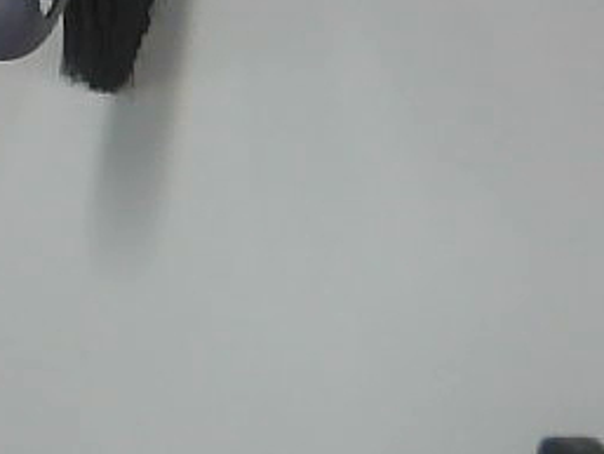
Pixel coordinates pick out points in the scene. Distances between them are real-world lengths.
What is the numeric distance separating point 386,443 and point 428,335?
2.14 inches

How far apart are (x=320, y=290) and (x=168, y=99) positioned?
0.430 ft

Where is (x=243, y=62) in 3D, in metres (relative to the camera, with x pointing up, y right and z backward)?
(0.080, -0.028, -0.568)

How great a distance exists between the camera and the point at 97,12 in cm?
52.1

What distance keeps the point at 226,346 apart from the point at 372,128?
145 mm

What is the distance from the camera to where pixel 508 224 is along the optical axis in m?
0.508

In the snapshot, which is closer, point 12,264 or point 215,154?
point 12,264

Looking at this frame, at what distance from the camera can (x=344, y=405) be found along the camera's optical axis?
43.4 centimetres

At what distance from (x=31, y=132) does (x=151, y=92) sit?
62 mm

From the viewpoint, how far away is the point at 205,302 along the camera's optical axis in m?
0.461

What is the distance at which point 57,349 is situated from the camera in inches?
17.19

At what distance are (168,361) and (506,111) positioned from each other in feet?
0.706

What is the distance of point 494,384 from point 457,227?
0.081 m

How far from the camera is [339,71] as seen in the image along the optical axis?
1.872 ft

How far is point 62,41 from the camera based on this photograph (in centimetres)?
56.3

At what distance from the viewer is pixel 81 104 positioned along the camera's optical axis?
534mm

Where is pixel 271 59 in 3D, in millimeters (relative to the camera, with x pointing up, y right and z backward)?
(81, -15, -571)

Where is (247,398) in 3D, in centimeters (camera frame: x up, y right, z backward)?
(-6.3, -2.0, -43.1)

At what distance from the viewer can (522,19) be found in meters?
0.612
